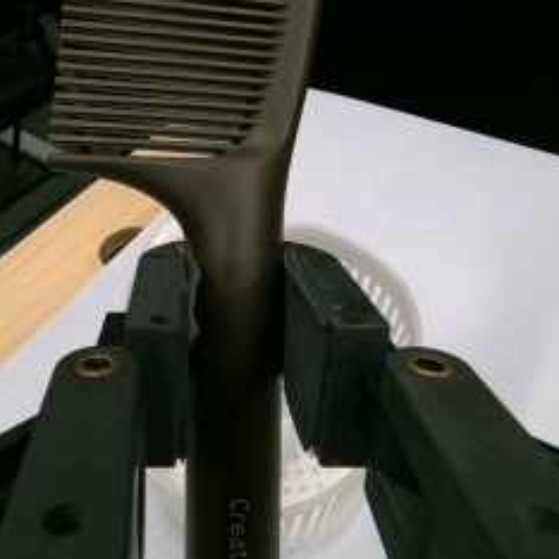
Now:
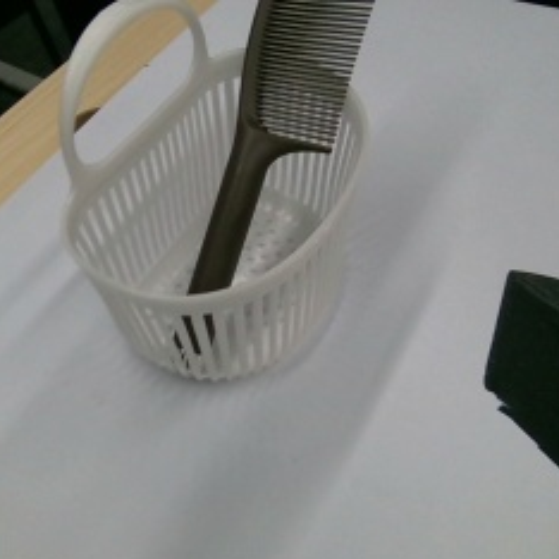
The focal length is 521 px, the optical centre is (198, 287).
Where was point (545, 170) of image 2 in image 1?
out of view
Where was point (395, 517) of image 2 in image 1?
out of view
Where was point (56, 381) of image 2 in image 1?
hidden
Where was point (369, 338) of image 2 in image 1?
hidden
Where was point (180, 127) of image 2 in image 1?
hidden
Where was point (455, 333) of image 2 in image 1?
hidden
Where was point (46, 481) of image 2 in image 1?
out of view
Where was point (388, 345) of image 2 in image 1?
hidden
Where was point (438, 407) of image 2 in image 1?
out of view
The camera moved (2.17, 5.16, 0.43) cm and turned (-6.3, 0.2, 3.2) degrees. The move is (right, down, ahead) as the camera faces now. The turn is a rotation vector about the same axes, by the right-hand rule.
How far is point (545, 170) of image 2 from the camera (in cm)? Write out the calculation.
Same point in image 1: out of view, so can't triangulate
Estimated depth ≈ 30.6 cm
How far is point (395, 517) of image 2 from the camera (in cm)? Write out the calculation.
Same point in image 1: out of view, so can't triangulate
Estimated depth ≈ 21.3 cm
